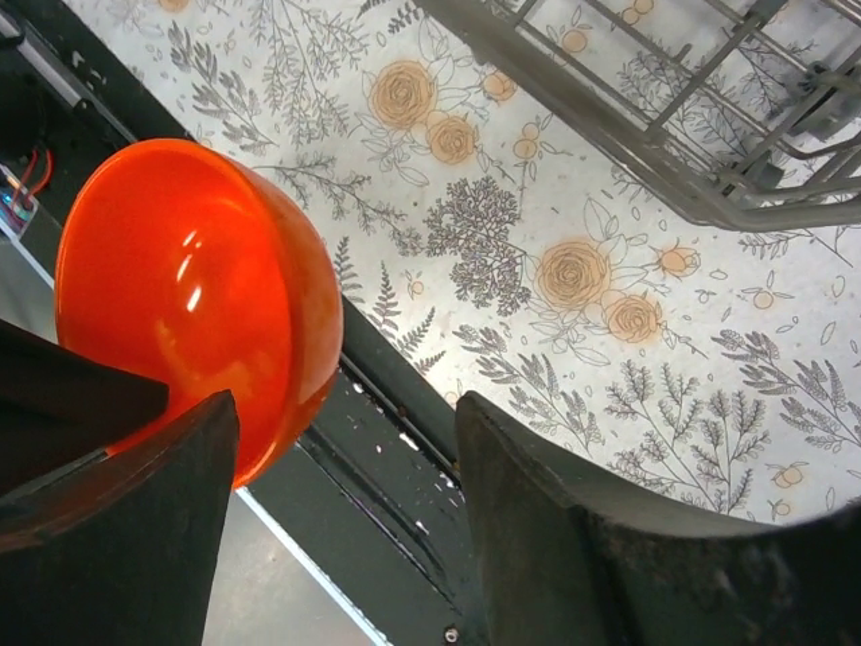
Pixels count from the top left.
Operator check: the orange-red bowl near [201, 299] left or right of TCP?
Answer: left
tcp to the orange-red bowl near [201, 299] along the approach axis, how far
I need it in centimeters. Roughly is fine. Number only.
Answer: 7
